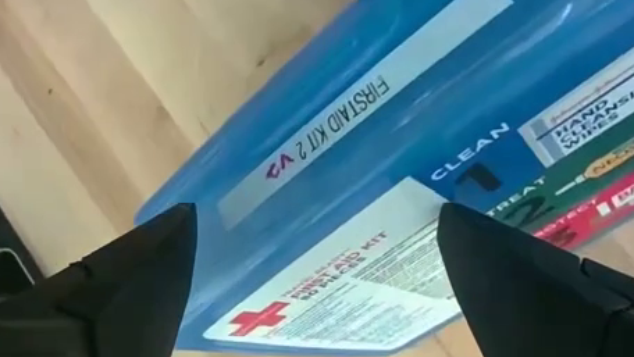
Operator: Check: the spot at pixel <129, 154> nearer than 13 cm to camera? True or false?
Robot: False.
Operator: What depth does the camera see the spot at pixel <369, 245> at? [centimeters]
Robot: 11.8 cm.
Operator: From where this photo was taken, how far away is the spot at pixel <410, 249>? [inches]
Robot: 4.9 in.
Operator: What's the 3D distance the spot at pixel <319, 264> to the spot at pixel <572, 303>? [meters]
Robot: 0.062 m.
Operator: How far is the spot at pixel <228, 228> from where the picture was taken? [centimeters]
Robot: 11.0 cm.
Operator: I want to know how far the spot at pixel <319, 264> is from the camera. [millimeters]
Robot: 118 mm.
